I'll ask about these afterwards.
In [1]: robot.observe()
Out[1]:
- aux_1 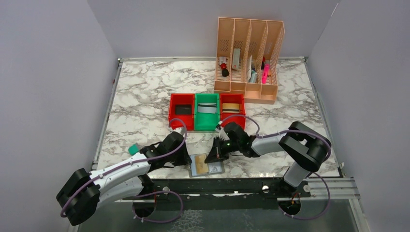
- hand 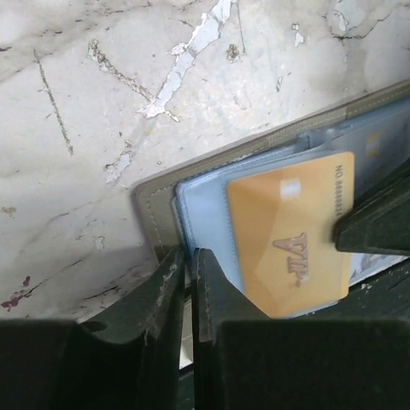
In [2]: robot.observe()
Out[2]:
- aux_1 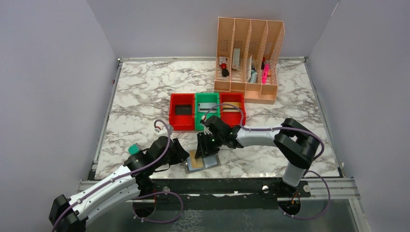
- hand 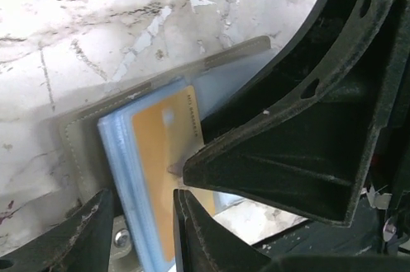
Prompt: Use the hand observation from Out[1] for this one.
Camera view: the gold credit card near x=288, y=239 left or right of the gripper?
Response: Right

